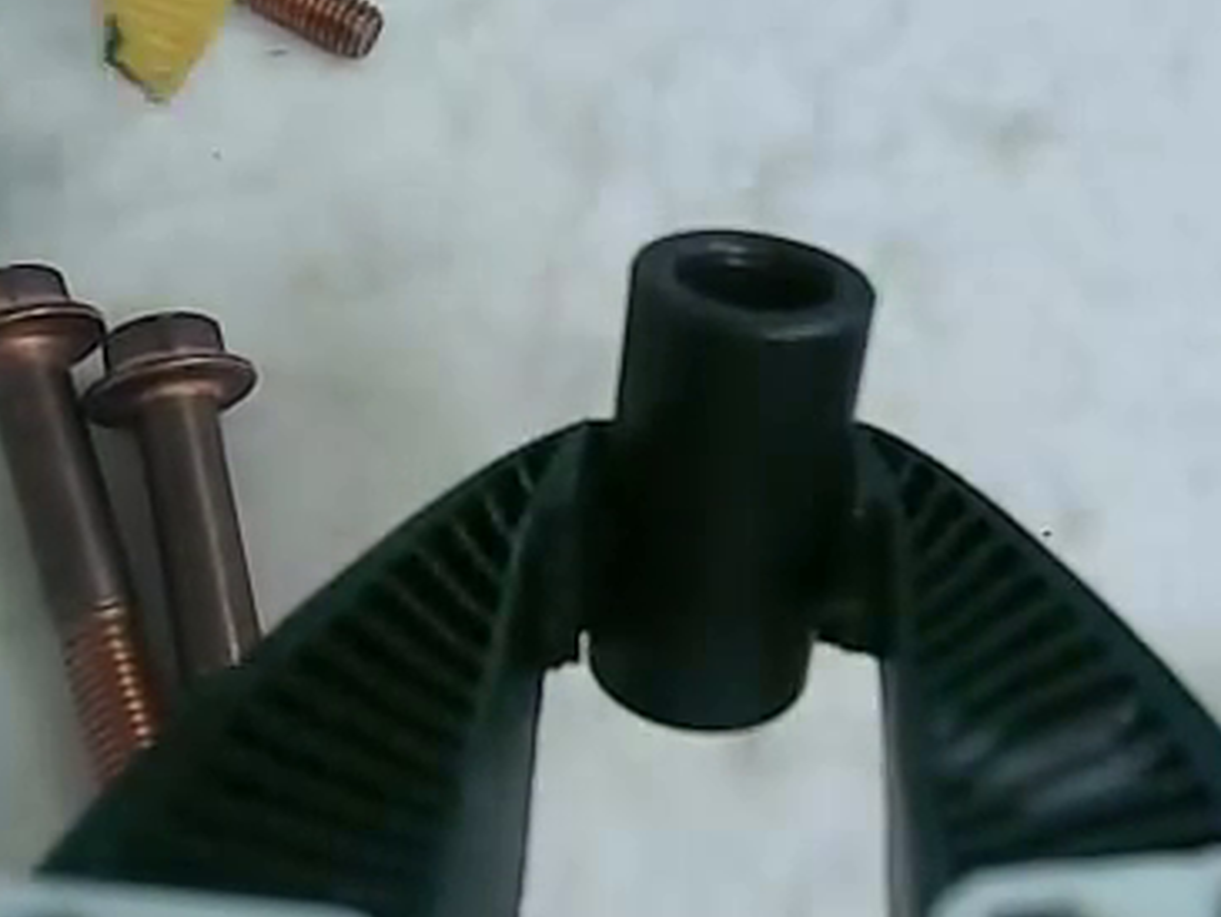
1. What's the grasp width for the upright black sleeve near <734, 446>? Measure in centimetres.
~2cm
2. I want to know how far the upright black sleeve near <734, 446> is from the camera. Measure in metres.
~0.12m
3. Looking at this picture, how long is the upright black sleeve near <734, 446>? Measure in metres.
~0.04m
